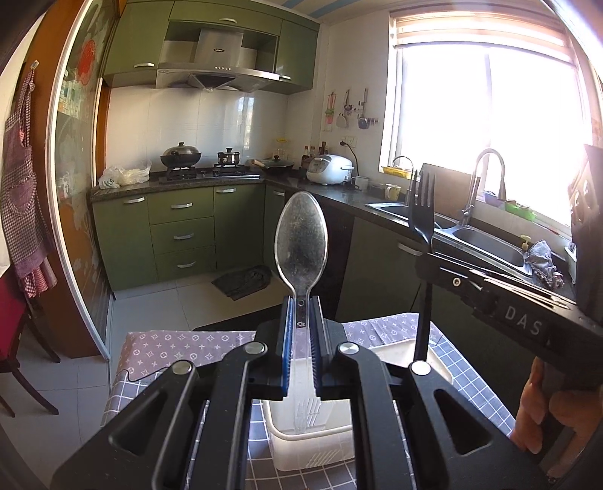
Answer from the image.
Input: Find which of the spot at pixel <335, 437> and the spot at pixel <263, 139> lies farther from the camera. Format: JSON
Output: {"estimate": "spot at pixel <263, 139>"}
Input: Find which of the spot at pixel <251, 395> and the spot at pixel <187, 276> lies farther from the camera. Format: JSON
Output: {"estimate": "spot at pixel <187, 276>"}
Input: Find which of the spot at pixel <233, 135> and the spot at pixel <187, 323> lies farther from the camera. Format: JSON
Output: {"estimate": "spot at pixel <233, 135>"}
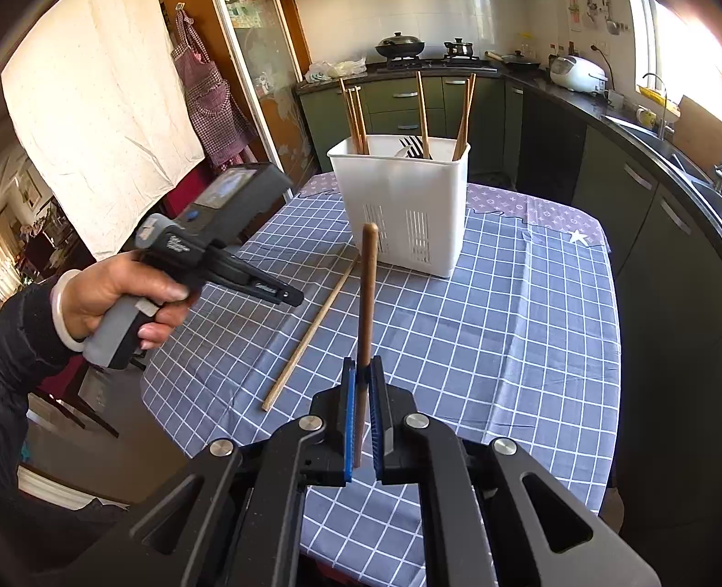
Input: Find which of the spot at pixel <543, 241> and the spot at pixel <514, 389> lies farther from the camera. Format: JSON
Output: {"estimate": "spot at pixel <543, 241>"}
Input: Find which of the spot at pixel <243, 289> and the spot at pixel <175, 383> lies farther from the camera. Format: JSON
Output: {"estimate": "spot at pixel <175, 383>"}
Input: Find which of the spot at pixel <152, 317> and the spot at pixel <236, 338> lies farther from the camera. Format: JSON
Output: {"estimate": "spot at pixel <236, 338>"}
